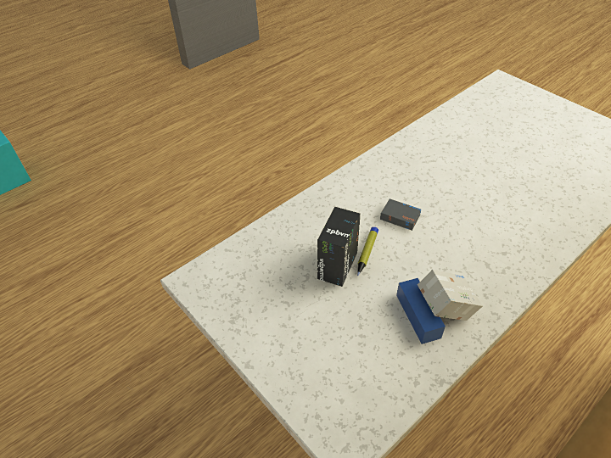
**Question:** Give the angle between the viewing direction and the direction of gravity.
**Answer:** 43 degrees

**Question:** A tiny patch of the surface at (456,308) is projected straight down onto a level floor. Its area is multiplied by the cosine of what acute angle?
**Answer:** 90 degrees

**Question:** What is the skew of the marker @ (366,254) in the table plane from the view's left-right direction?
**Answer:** 70 degrees

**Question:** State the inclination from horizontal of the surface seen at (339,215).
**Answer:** 0 degrees

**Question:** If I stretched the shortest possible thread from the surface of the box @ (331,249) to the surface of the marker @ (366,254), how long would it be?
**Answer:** 10 mm

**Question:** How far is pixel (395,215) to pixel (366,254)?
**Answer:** 126 mm

